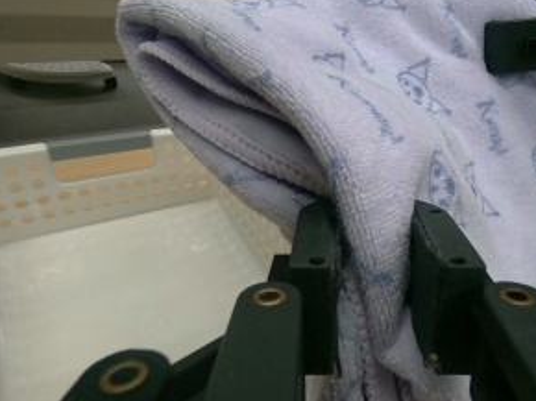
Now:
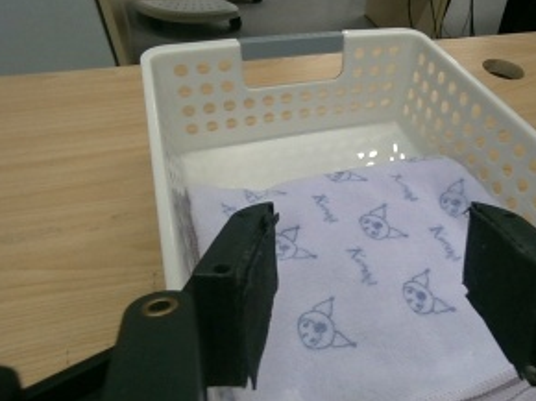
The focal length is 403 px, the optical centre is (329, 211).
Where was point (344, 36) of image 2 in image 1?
[151, 135]
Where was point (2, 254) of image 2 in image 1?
out of view
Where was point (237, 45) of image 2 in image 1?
[44, 149]
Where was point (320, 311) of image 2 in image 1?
hidden
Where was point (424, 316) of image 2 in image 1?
hidden
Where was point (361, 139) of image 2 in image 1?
[181, 217]
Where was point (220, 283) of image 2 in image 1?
on the gripper
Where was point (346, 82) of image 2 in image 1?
[161, 170]
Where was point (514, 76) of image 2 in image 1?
hidden
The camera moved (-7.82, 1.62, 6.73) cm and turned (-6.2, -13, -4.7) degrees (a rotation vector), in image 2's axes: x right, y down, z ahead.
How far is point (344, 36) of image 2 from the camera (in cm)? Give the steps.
In image 1: (151, 135)
Lens distortion: small
With the camera's turn undone = (151, 135) rotated by (6.2, 13, 4.7) degrees = (257, 85)
Disparity in x = 257 - 344 = -87 px
Pixels from centre = 257 - 329 = -72 px
Depth = (focal length * move right - pixels from centre * move ahead) / disparity = (403 * (-7.82) - (-72) * 6.73) / (-87) = (-3151.46 - (-484.56)) / (-87) = -2666.9 / (-87) = 30.7 cm
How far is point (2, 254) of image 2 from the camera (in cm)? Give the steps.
In image 1: out of view, so can't triangulate
Depth ~ 24.1 cm
